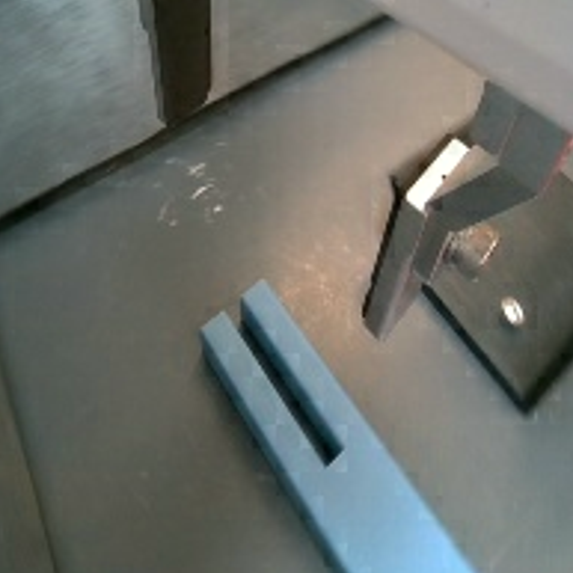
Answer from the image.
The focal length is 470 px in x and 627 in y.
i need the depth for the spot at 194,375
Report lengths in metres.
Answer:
Roughly 0.229 metres.
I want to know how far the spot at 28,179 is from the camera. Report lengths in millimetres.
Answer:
Depth: 258 millimetres.
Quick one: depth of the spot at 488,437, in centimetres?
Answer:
About 22.7 centimetres from the camera.
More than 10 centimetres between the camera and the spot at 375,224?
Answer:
Yes
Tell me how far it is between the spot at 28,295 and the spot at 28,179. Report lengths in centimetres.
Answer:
Roughly 5.4 centimetres in a straight line.
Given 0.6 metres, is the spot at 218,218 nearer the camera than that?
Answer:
Yes
